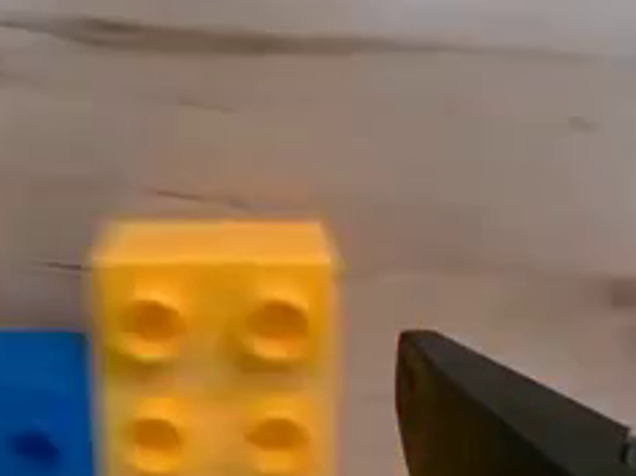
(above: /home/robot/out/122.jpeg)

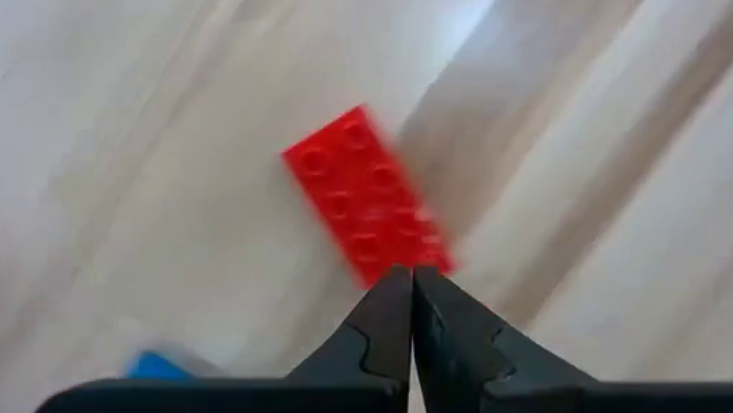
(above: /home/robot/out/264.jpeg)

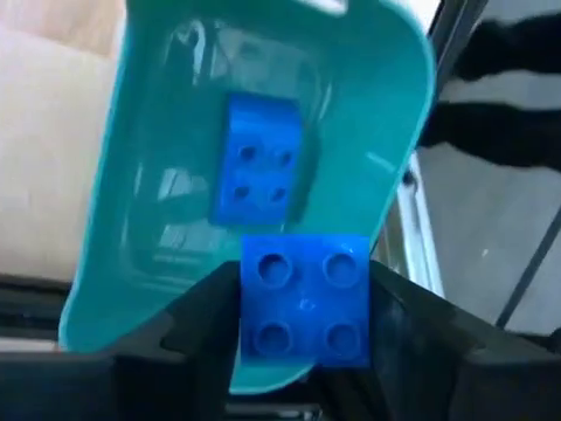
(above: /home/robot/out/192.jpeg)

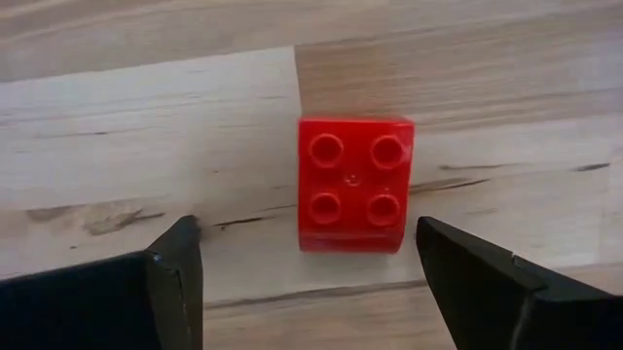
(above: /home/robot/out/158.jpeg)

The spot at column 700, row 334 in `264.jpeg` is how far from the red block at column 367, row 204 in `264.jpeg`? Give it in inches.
About 6 inches.
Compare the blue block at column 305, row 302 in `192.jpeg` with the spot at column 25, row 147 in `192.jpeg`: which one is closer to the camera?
The blue block at column 305, row 302 in `192.jpeg`.
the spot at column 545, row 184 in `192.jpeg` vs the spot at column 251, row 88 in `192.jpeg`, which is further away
The spot at column 545, row 184 in `192.jpeg`.
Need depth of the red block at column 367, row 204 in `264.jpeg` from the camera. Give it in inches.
About 6 inches.
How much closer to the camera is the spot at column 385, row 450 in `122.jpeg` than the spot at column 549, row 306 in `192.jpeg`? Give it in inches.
45 inches.
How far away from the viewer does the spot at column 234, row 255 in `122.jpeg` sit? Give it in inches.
About 4 inches.
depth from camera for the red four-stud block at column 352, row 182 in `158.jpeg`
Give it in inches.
About 4 inches.
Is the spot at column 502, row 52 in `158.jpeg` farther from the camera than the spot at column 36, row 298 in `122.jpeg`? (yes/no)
No.
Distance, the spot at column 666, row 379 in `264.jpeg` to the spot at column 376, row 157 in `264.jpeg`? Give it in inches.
About 6 inches.
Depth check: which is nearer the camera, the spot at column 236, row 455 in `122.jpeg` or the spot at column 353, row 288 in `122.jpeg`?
The spot at column 236, row 455 in `122.jpeg`.
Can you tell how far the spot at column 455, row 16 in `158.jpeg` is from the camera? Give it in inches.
About 4 inches.
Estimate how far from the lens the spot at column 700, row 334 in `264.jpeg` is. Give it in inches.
About 8 inches.
